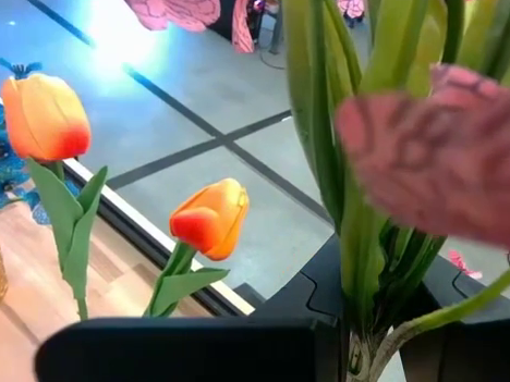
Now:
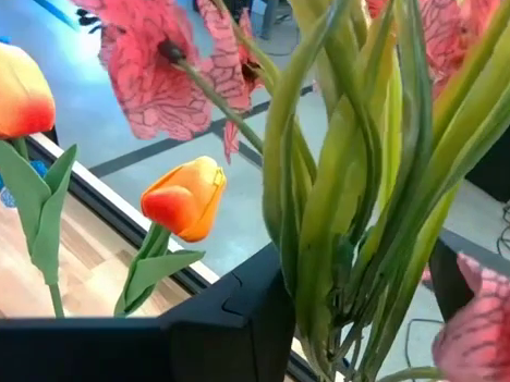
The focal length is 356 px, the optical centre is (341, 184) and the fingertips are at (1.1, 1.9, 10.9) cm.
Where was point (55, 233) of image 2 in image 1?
[85, 250]
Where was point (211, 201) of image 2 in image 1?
[236, 222]
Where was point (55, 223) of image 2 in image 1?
[85, 240]
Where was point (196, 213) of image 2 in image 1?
[222, 233]
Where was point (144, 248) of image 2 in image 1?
[169, 266]
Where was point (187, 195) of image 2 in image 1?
[214, 216]
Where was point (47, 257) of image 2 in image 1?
[76, 272]
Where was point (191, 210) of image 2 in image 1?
[217, 230]
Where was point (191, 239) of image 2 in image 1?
[216, 258]
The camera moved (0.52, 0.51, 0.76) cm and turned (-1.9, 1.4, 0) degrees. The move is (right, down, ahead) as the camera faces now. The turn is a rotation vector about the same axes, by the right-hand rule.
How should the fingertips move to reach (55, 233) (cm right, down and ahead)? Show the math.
Match in image 1: (85, 250)
Lens distortion: small
Without the rotation = (85, 250) rotated by (1.9, -1.4, 0) degrees = (73, 239)
Parallax in x = 73 − 55 = 18 px
Pixels from centre = 73 − 341 = -268 px
Depth = (focal length × move right − pixels from centre × move ahead) / parallax = (356 × 0.52 − (-268) × 0.76) / 18 = (185.12 − (-203.68)) / 18 = 388.8 / 18 = 21.6 cm
Right of the camera ≈ -17.6 cm
Down from the camera ≈ 3.0 cm
Offset = (right, down, depth) − fingertips = (-17.6, 3.0, 21.6) − (1.1, 1.9, 10.9) = (-18.7, 1.1, 10.7) cm
Between the fingers? no
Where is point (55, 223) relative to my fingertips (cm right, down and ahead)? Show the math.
Match in image 1: (85, 240)
Lens distortion: small
Without the rotation = (85, 240) rotated by (1.9, -1.4, 0) degrees = (73, 229)
Parallax in x = 73 − 55 = 18 px
Pixels from centre = 73 − 341 = -268 px
Depth = (focal length × move right − pixels from centre × move ahead) / parallax = (356 × 0.52 − (-268) × 0.76) / 18 = (185.12 − (-203.68)) / 18 = 388.8 / 18 = 21.6 cm
Right of the camera ≈ -17.6 cm
Down from the camera ≈ 2.4 cm
Offset = (right, down, depth) − fingertips = (-17.6, 2.4, 21.6) − (1.1, 1.9, 10.9) = (-18.7, 0.5, 10.7) cm
Between the fingers? no
